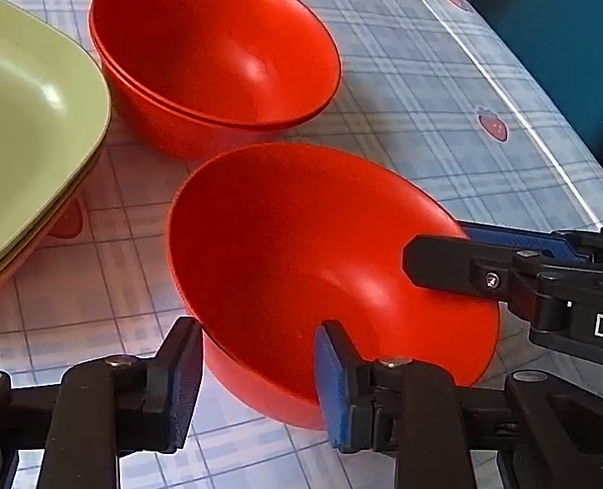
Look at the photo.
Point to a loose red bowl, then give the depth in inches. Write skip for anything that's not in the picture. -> (309, 265), 8.9 inches
